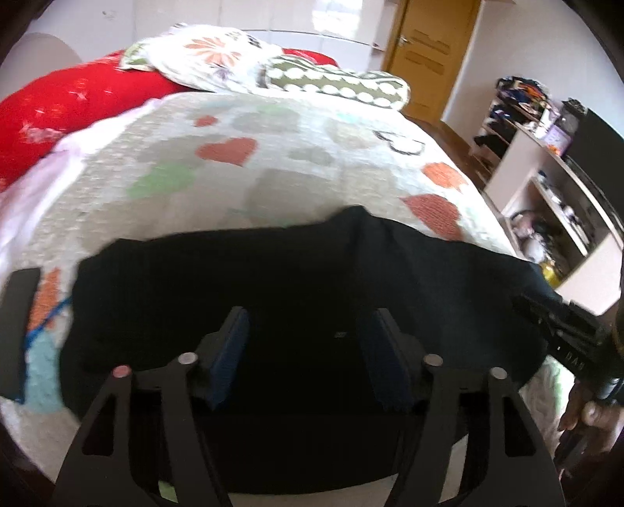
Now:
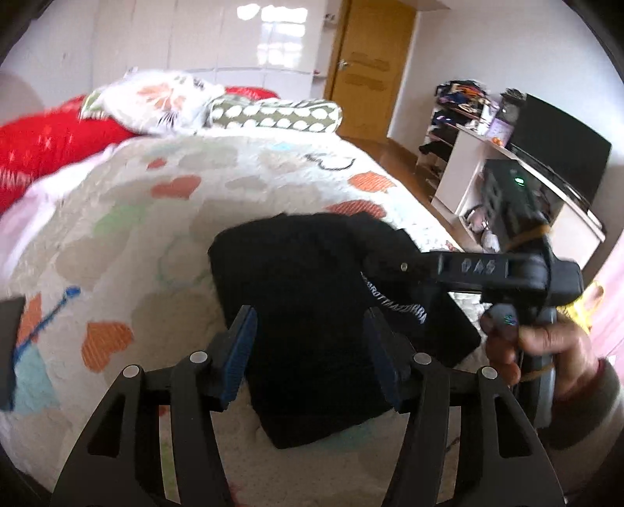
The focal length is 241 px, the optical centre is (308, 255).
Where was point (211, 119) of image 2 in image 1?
[267, 79]
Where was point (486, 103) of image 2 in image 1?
[547, 108]
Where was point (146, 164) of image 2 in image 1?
[193, 121]
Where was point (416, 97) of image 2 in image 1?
[475, 86]
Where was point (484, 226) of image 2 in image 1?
[529, 234]
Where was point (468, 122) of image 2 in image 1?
[526, 122]
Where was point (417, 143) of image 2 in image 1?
[472, 133]
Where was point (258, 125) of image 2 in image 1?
[320, 91]
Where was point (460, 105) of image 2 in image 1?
[521, 104]
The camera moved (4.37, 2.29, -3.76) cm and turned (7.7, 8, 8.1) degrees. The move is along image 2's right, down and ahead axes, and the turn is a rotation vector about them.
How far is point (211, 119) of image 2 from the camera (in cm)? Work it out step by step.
Match in image 1: (267, 79)
Lens distortion: too large to triangulate
Estimated depth ≈ 59.5 cm
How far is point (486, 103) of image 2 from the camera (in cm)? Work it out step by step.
Match in image 1: (547, 108)
Lens distortion: too large to triangulate
Estimated depth ≈ 119.8 cm
